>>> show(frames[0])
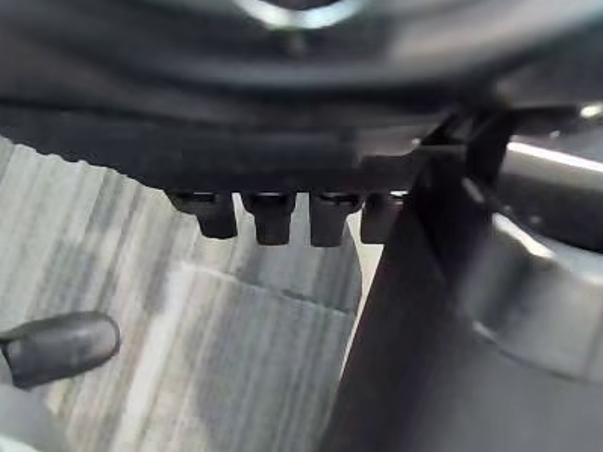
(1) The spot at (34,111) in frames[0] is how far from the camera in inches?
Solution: 2.3 inches
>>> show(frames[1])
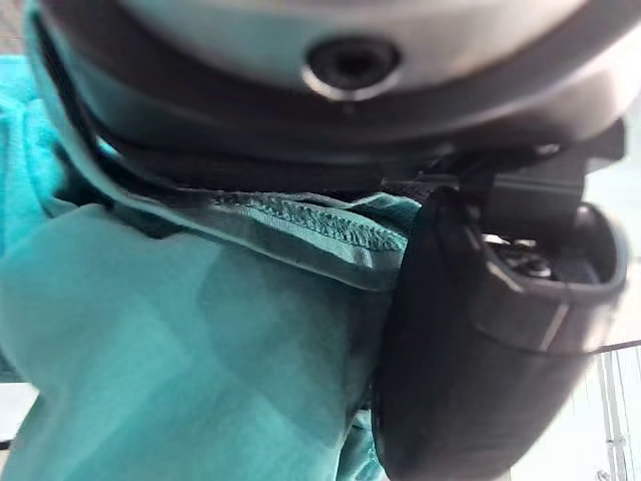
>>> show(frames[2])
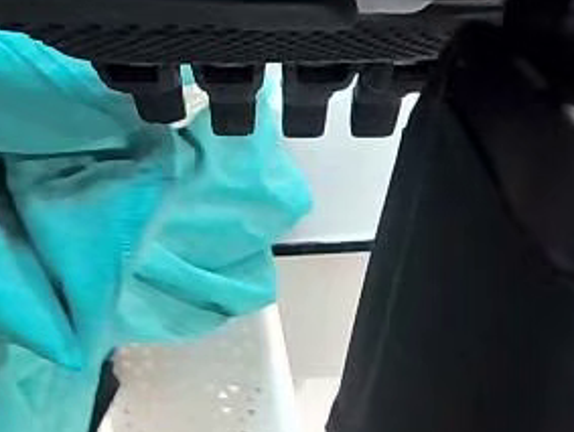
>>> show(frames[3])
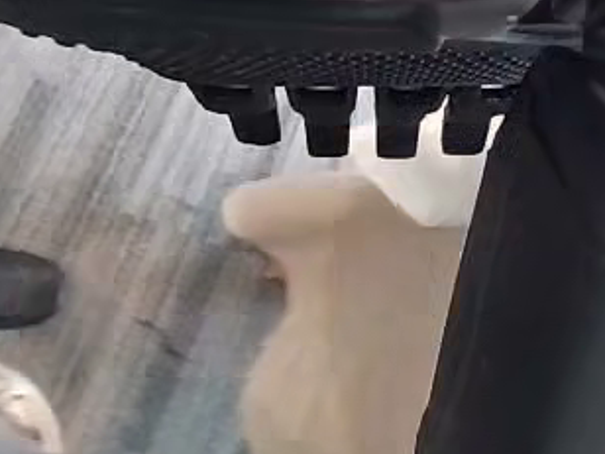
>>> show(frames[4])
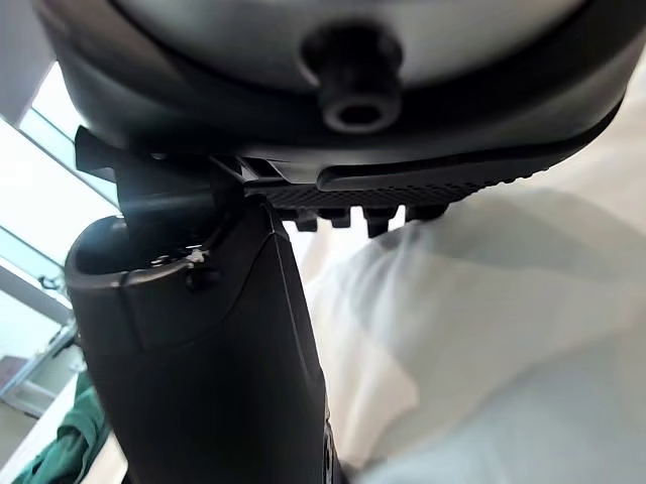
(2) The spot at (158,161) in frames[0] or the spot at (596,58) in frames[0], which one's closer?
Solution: the spot at (596,58) in frames[0]
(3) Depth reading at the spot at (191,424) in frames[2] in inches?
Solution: 15.7 inches
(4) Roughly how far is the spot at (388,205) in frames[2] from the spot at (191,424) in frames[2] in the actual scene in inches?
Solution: 14.4 inches
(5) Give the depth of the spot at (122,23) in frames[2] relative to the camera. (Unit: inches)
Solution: 2.7 inches
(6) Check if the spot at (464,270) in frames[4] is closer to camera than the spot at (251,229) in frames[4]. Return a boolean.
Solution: false
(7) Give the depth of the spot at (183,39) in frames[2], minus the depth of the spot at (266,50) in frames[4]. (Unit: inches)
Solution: 1.2 inches
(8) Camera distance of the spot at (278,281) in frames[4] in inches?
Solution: 2.6 inches
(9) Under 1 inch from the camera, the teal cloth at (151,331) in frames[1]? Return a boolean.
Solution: false
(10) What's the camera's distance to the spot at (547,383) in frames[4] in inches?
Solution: 4.2 inches
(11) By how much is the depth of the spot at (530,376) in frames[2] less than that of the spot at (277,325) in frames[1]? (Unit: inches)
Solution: 1.1 inches
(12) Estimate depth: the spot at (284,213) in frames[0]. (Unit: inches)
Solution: 4.9 inches
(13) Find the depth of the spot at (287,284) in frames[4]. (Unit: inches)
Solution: 2.8 inches
